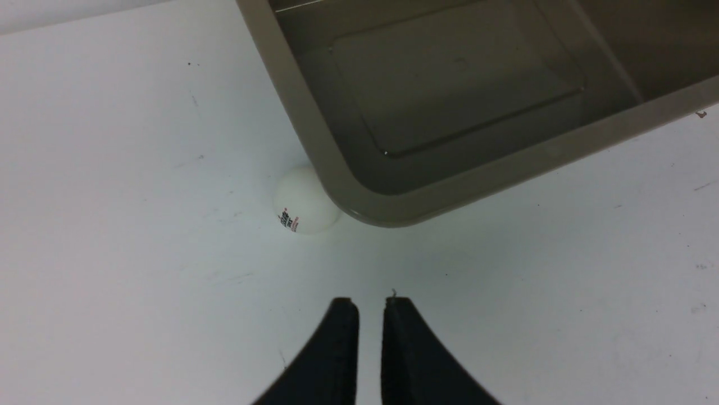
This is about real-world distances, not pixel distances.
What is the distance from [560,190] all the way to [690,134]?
126 millimetres

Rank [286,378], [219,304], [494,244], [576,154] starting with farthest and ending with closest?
[494,244]
[219,304]
[576,154]
[286,378]

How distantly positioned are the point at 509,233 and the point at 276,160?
0.515 feet

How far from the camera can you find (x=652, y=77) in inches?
14.95

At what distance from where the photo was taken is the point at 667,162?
36.9cm

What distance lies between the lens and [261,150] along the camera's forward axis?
0.323m

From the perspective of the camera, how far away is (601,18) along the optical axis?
15.88 inches

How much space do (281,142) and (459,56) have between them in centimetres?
15.0

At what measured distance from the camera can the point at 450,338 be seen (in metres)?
0.296

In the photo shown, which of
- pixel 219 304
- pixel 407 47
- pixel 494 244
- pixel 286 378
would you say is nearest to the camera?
pixel 286 378

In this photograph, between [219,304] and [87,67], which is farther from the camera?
[87,67]

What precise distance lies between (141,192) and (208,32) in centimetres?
12.5

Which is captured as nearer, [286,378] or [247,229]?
[286,378]

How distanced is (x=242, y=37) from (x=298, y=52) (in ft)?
0.132

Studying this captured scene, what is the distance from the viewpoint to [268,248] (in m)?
0.300

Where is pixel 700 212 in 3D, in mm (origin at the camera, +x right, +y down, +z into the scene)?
(238, 3, 357)

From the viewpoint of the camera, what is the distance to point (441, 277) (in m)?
0.309

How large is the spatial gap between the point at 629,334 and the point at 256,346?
0.741ft

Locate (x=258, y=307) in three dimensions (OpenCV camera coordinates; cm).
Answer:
(-5.9, 5.6, 28.6)

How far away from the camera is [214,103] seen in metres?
0.331

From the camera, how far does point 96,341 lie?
0.877 ft

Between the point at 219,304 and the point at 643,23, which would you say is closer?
the point at 219,304

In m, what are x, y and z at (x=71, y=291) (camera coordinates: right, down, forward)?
(-0.157, 0.044, 0.275)
